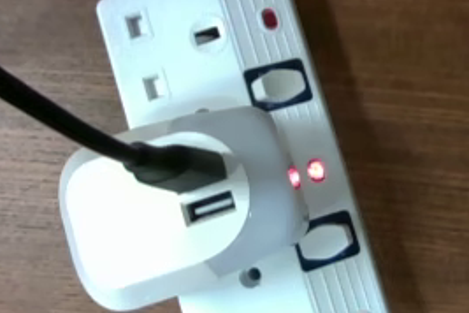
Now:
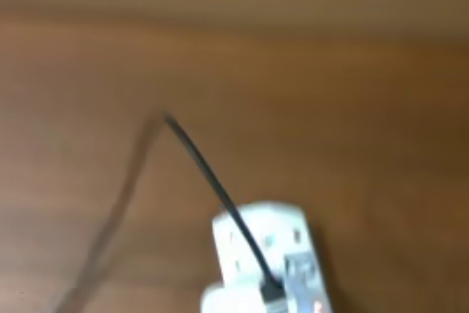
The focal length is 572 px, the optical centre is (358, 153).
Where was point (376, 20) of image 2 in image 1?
out of view
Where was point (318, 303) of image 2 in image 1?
[315, 164]
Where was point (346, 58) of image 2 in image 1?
out of view
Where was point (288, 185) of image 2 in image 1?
out of view
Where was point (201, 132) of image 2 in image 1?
out of view
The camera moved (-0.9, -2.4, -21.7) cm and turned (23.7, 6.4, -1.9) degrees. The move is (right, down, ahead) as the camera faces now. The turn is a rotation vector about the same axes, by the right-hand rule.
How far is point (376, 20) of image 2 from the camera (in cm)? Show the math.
Same point in image 1: out of view, so can't triangulate
Depth ≈ 50.0 cm
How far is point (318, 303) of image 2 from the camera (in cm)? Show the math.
Same point in image 1: (315, 164)
Lens distortion: small
Corrected for the turn = (315, 164) rotated by (-23.7, -6.4, 1.9) degrees = (237, 417)
Disparity in y = 417 − 303 = 114 px
Pixels from centre = 417 − 153 = 264 px
Depth = (focal length × move down − pixels from centre × move ahead) ÷ disparity = (572 × (-2.4) − 264 × (-21.7)) ÷ 114 = (-1372.8 − (-5728.8)) ÷ 114 = 4356 ÷ 114 = 38.2 cm
